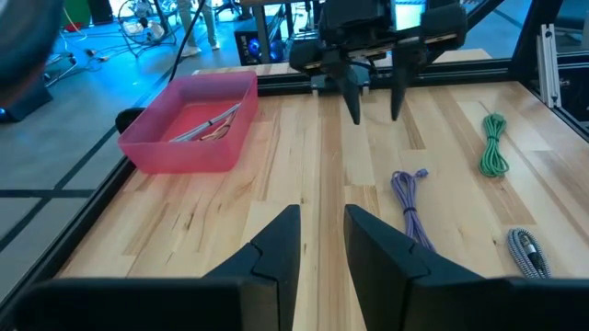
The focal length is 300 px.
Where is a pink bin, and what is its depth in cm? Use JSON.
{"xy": [199, 96], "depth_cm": 67.9}
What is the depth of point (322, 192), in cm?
42.6
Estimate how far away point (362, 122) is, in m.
0.550
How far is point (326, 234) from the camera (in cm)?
37.1
